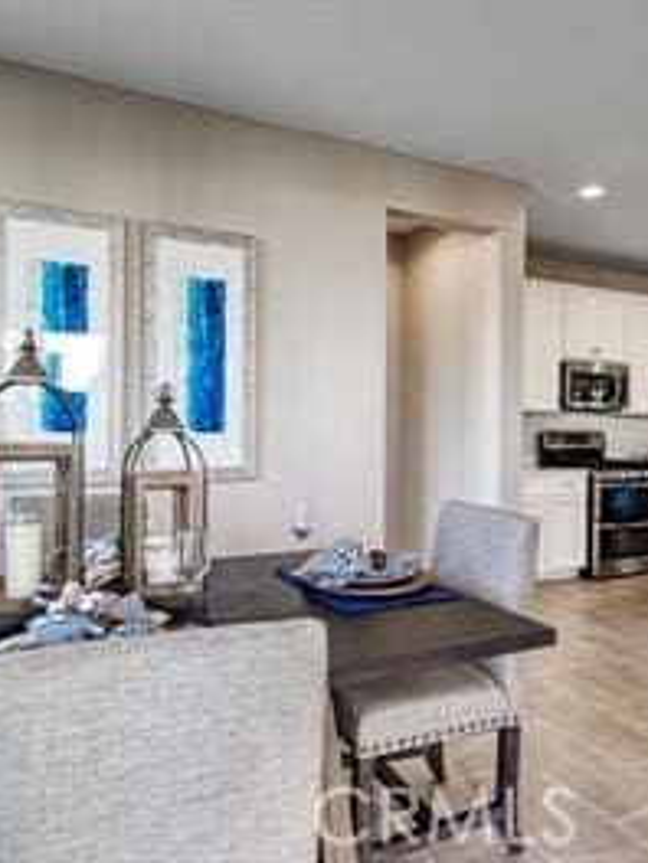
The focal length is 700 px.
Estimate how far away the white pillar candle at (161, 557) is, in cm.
172.6
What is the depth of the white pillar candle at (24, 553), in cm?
157.4
